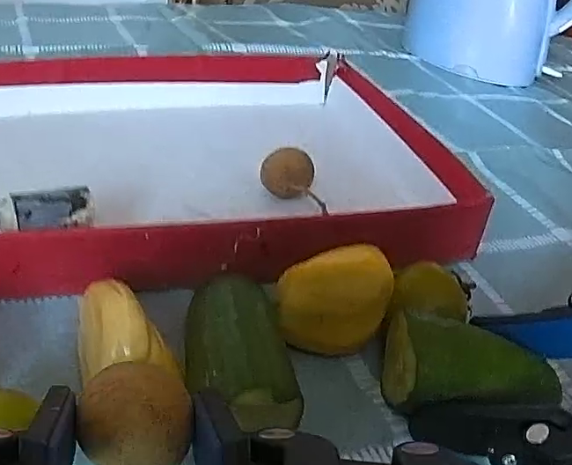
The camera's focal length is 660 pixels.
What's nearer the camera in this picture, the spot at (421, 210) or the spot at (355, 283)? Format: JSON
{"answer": "spot at (355, 283)"}

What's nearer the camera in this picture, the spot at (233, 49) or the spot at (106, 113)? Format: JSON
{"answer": "spot at (106, 113)"}

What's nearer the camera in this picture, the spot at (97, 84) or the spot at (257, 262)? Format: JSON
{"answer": "spot at (257, 262)"}

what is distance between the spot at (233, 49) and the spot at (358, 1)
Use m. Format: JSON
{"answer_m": 0.393}

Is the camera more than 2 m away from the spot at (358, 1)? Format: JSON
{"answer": false}

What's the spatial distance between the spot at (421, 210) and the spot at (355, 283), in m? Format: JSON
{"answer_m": 0.073}

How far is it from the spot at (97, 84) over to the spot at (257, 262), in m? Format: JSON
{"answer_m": 0.191}

